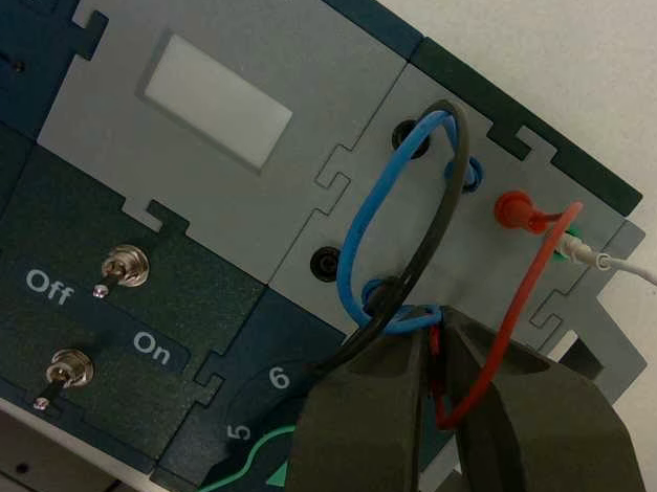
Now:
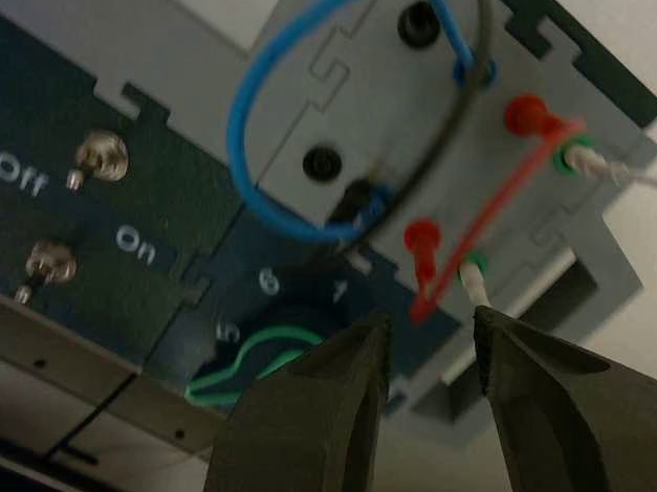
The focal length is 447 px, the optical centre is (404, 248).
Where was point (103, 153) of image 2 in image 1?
[126, 263]
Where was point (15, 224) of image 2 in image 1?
[39, 333]
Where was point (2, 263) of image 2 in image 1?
[23, 372]
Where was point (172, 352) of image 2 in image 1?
[182, 454]
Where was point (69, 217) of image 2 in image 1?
[90, 324]
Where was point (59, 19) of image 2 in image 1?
[96, 151]
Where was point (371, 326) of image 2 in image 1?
on the gripper
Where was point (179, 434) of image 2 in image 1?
out of view
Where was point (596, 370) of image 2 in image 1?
on the gripper
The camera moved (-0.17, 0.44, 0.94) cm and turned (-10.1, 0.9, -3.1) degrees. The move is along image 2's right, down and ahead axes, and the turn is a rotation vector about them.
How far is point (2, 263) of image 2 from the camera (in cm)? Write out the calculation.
Same point in image 1: (23, 372)
Lens distortion: small
Corrected for the turn = (23, 372) rotated by (10.1, -0.9, 3.1) degrees = (18, 271)
Disparity in x = 18 − 2 = 16 px
Pixels from centre = 18 − 404 = -386 px
Depth = (focal length × move right − pixels from centre × move ahead) / disparity = (447 × (-0.17) − (-386) × 0.94) / 16 = (-75.99 − (-362.84)) / 16 = 286.85 / 16 = 17.9 cm
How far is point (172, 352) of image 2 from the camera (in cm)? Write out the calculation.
Same point in image 1: (182, 454)
Lens distortion: small
Corrected for the turn = (182, 454) rotated by (10.1, -0.9, 3.1) degrees = (178, 354)
Disparity in x = 178 − 172 = 6 px, too small to triangulate
Estimated depth ≈ 19.5 cm
